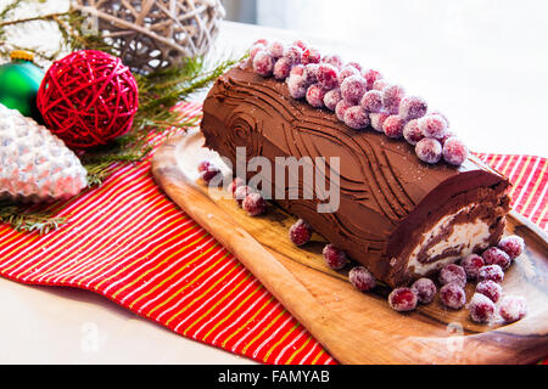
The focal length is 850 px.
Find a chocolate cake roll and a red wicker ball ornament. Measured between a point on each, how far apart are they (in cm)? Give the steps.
Chocolate cake roll: at (369, 185), depth ≈ 58.2 cm
Red wicker ball ornament: at (88, 99), depth ≈ 67.3 cm
Gap across the image ≈ 22.3 cm
Depth gap = 67.3 − 58.2 = 9.1 cm
Distance = √(gap across the image² + depth gap²) = √(22.3² + 9.1²) = 24.1 cm
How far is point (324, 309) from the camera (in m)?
0.57
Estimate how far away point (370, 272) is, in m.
0.59
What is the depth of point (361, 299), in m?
0.58
